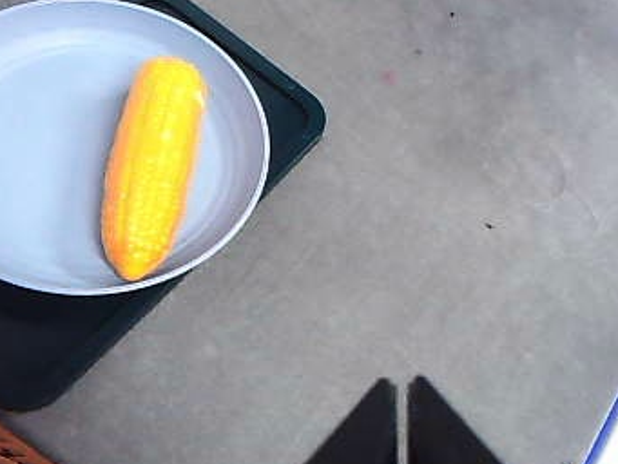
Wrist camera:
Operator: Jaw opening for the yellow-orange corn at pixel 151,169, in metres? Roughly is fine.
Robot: 0.05 metres
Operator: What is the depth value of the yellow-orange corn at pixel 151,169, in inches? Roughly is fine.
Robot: 19 inches
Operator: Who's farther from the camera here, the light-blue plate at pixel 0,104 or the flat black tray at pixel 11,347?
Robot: The light-blue plate
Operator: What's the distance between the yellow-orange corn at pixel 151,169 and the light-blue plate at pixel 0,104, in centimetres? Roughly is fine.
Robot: 12 centimetres
